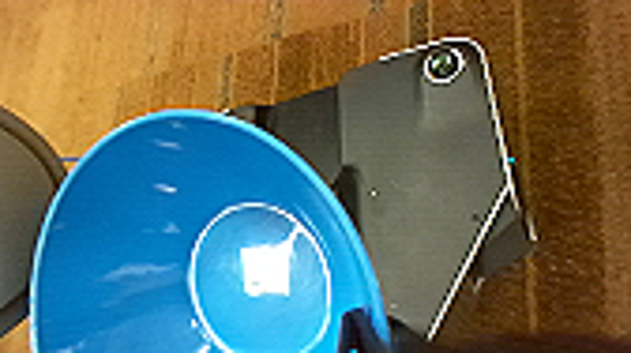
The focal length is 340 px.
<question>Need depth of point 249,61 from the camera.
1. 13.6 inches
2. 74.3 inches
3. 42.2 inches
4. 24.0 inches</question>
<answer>3</answer>
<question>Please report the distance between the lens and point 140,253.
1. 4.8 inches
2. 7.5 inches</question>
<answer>2</answer>
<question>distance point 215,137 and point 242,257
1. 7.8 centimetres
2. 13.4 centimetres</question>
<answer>1</answer>
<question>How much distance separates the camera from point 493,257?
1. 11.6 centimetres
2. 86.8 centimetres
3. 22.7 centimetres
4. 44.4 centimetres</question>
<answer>4</answer>
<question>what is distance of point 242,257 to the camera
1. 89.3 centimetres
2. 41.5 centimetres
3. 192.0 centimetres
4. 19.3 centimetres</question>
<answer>4</answer>
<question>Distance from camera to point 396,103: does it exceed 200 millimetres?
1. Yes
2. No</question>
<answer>1</answer>
